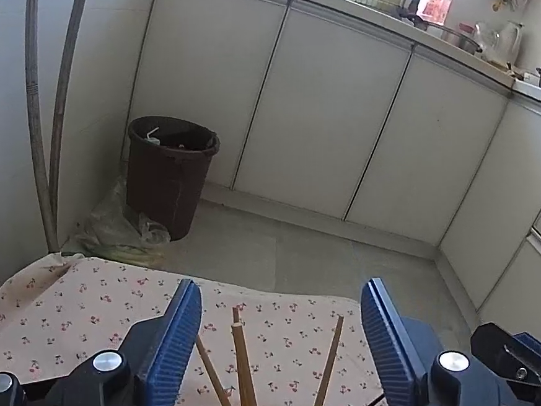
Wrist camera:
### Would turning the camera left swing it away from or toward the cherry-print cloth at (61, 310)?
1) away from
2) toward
2

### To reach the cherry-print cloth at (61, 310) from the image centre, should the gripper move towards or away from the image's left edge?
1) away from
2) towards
2

